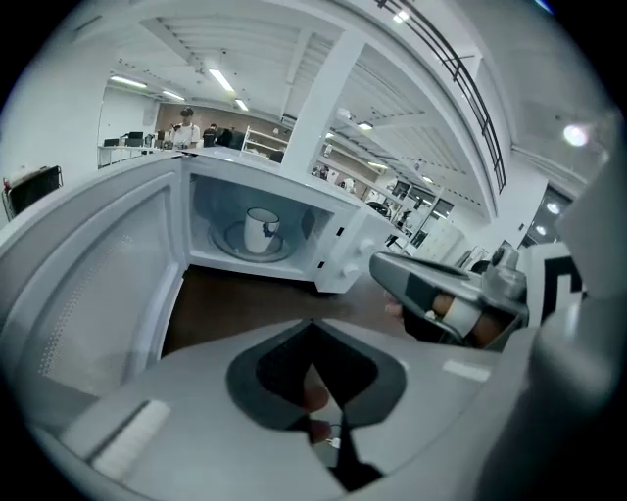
Does the cup at pixel [262, 223] measure wider than 52 millimeters across? Answer yes or no.
=> Yes
Can u tell how long the cup at pixel [262, 223] is
Answer in mm. Number only.
=> 103
What's the range from the camera to the cup at pixel [262, 223]? Answer in mm. Number only.
=> 291
